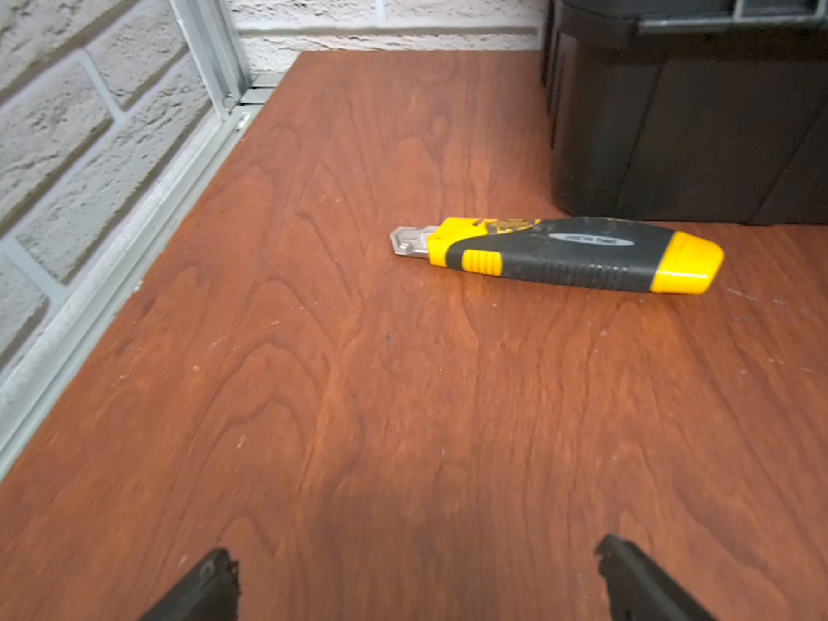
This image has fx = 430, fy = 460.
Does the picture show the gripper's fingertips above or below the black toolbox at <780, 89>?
below
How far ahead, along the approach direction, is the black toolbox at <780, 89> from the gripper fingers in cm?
about 12.7 cm
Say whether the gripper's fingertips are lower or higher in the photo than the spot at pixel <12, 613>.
higher
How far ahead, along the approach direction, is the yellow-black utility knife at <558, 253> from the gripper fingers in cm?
about 13.0 cm
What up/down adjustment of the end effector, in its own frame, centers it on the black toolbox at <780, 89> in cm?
8.7 cm up
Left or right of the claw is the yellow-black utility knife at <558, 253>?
right
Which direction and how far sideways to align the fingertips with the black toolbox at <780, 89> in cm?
14.2 cm right
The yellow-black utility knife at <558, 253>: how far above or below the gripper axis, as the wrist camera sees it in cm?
2.1 cm up
